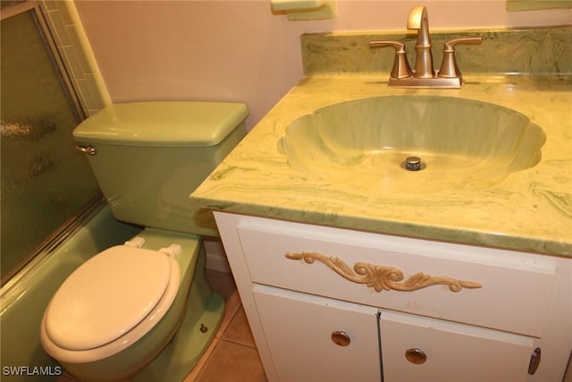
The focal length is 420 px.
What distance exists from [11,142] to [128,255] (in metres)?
0.65

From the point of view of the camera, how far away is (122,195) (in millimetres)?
1377

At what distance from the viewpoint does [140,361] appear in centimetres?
115

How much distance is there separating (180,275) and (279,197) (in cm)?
71

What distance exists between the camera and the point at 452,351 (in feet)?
2.46

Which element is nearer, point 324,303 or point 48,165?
point 324,303

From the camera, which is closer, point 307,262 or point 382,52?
point 307,262

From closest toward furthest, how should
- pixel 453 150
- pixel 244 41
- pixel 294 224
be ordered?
pixel 294 224, pixel 453 150, pixel 244 41

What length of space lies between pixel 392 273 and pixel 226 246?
330 mm

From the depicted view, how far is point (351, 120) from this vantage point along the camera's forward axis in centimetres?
100

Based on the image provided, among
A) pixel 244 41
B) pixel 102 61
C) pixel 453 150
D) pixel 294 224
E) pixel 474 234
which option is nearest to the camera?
pixel 474 234

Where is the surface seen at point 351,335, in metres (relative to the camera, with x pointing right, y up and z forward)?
(0.13, -0.29, 0.85)

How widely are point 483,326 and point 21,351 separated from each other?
1.33 metres

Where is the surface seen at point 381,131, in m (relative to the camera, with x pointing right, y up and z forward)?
(0.23, 0.14, 1.01)

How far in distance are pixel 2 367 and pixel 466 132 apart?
1.45 metres

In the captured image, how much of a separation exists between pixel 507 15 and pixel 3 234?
1.73m

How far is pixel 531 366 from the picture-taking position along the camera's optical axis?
2.33 ft

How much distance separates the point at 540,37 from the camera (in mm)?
895

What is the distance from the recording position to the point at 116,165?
1.31 meters

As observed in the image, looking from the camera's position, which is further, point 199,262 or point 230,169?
point 199,262

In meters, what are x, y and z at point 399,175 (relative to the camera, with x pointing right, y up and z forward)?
(0.25, 0.03, 0.91)

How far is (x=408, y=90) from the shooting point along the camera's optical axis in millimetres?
969

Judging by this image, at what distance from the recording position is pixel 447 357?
0.77 meters
